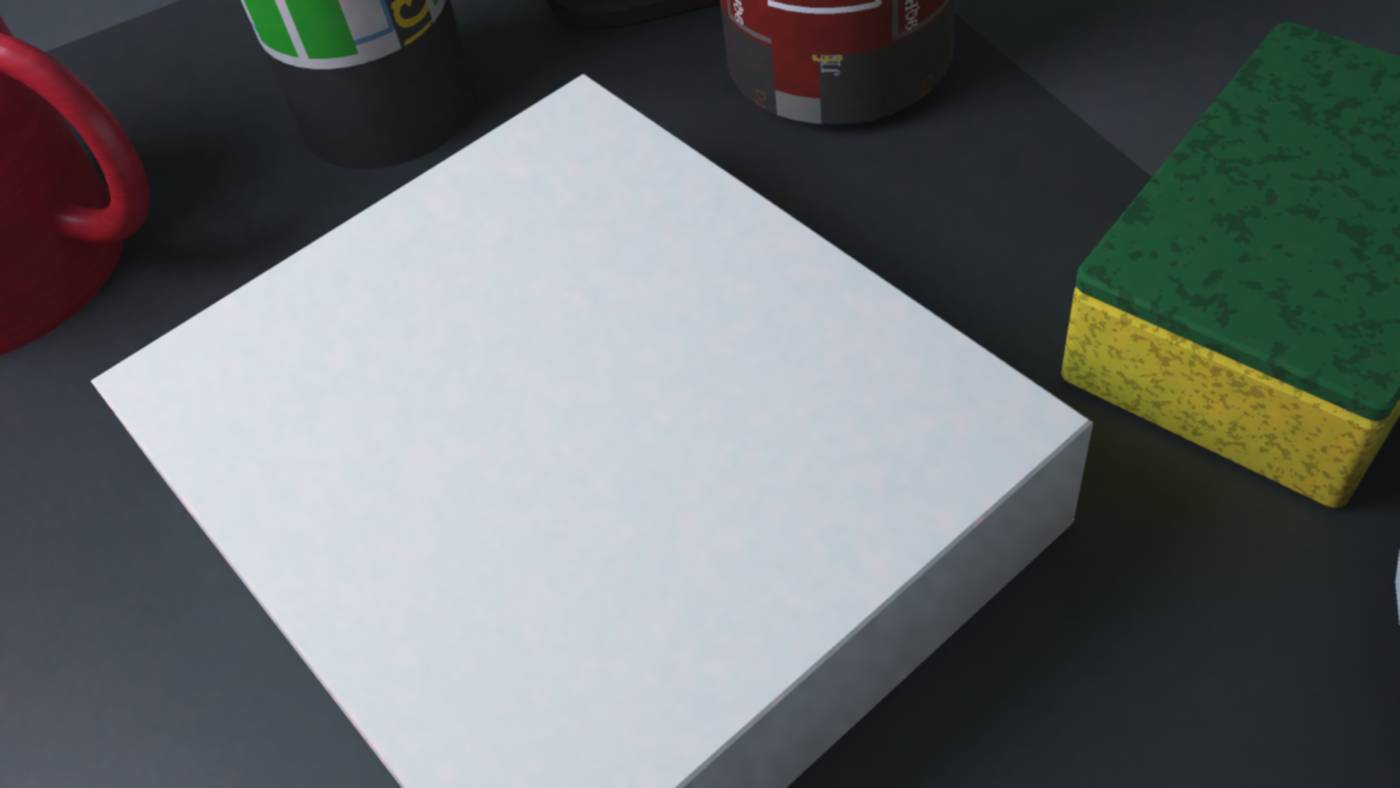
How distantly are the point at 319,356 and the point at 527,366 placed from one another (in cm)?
5.3

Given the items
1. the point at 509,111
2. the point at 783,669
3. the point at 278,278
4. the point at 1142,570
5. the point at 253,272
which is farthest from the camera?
the point at 509,111

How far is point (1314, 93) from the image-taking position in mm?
344

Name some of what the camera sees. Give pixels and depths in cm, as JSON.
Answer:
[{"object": "box", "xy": [599, 465], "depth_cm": 29.5}]

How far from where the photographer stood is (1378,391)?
0.935 feet

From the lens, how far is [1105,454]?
0.331 meters

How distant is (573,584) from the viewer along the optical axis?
0.276 m

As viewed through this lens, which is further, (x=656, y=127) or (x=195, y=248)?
(x=195, y=248)

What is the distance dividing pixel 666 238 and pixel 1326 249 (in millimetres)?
157

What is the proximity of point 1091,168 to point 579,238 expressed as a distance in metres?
0.158

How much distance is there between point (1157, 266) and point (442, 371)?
17.0 cm

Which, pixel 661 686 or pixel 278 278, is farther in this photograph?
pixel 278 278

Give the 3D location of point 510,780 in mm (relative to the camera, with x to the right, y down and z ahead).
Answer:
(-36, 73, 251)

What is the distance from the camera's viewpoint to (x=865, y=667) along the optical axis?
0.911 feet

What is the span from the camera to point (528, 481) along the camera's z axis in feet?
0.964

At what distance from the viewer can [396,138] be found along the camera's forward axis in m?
0.422

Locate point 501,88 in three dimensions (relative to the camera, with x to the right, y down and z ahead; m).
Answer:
(-0.067, -0.103, 0.448)

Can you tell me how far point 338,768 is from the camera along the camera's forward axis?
0.301 metres
